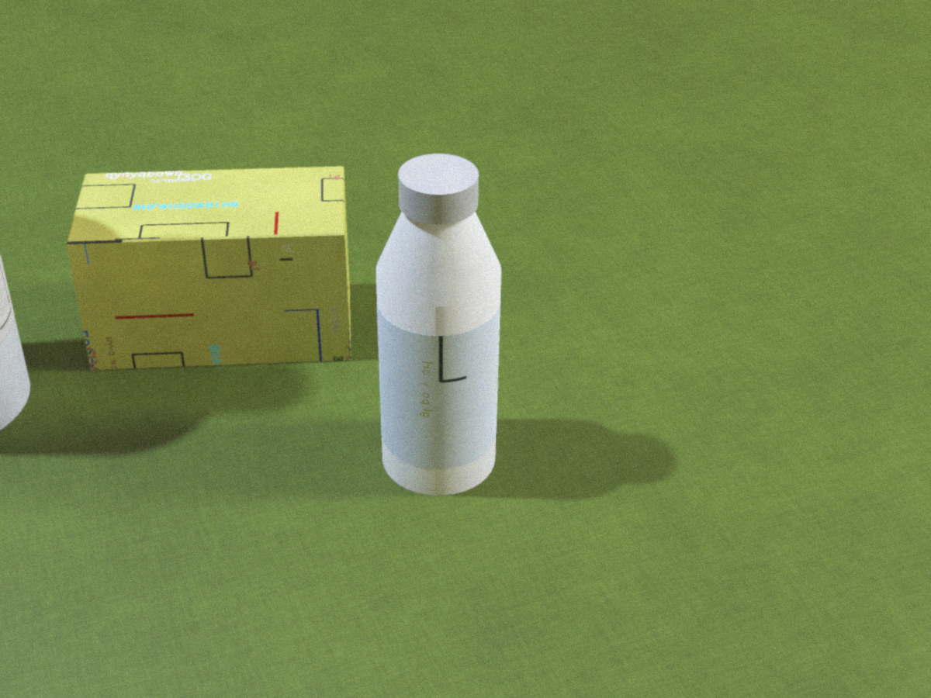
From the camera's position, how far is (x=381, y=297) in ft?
1.77

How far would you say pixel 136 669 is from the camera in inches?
20.05

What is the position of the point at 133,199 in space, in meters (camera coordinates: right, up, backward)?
(-0.152, 0.068, -0.634)

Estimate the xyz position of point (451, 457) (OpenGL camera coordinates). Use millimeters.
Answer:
(-6, -45, -572)

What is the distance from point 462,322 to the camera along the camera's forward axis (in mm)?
531

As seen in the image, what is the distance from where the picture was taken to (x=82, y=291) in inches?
24.45

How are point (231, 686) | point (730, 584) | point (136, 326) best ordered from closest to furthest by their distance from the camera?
1. point (231, 686)
2. point (730, 584)
3. point (136, 326)

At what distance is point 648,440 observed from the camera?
614mm

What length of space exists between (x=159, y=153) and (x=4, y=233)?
11.1 centimetres

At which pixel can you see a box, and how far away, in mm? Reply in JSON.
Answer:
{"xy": [212, 267], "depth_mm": 619}

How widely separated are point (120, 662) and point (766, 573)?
9.92 inches

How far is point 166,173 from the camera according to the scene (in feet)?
2.14

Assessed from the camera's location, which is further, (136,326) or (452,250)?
(136,326)

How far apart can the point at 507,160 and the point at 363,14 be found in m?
0.23

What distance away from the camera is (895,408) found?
0.63m

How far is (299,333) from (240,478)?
0.08 m

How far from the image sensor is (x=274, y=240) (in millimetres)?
612

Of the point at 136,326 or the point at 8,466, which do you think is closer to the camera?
the point at 8,466
